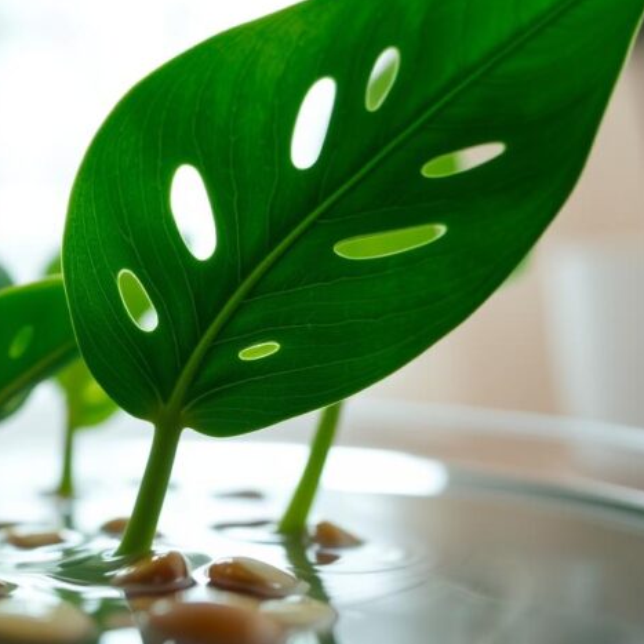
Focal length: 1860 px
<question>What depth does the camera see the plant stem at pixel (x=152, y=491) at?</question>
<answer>29 cm</answer>
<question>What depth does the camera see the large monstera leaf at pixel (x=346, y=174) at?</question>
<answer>26 cm</answer>
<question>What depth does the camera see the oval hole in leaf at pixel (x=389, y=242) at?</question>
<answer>27 cm</answer>
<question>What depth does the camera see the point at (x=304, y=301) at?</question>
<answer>27 cm</answer>
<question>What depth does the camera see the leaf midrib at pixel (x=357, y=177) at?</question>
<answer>26 cm</answer>
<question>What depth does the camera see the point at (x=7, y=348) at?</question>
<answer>31 cm</answer>
